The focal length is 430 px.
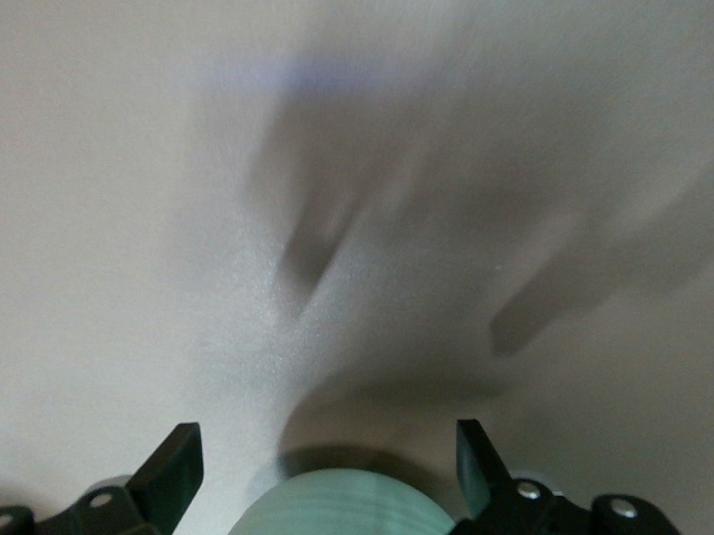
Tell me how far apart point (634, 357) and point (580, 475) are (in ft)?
0.243

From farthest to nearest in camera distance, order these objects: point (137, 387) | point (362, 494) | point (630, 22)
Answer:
point (137, 387), point (362, 494), point (630, 22)

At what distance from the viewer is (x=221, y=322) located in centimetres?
18.2

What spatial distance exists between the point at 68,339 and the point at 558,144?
0.724ft

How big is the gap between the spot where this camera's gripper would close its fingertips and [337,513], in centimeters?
3.9

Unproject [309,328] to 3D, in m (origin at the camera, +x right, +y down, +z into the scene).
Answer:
(-0.021, 0.024, 0.177)

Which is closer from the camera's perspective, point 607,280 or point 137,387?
point 607,280

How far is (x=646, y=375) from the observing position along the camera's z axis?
0.542 ft

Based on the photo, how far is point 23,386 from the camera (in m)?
0.225

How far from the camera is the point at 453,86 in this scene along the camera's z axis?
122mm

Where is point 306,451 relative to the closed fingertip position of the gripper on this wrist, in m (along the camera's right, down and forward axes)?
(-0.017, 0.034, 0.057)

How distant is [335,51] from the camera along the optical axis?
0.122 metres

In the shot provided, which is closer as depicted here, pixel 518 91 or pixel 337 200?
pixel 518 91

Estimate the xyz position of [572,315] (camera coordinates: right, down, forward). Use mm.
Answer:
(78, 17, 156)

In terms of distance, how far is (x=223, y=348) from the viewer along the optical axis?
0.190 meters

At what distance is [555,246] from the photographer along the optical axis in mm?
143

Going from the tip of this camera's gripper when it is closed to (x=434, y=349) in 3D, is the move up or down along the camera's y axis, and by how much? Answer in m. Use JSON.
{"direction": "up", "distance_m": 0.027}

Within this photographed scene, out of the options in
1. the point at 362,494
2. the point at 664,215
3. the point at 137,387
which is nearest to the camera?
the point at 664,215

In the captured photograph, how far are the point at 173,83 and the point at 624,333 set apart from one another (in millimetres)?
176

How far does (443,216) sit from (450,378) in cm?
7.4

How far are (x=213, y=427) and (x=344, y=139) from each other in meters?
0.165

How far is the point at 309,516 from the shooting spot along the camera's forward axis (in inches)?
6.74

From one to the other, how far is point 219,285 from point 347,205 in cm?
6.4

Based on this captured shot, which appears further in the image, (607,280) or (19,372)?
(19,372)

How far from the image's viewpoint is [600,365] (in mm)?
166

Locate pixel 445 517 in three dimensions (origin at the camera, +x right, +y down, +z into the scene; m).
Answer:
(0.039, 0.113, 0.194)

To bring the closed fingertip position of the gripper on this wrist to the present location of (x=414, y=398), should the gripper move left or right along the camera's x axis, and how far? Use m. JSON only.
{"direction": "right", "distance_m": 0.035}
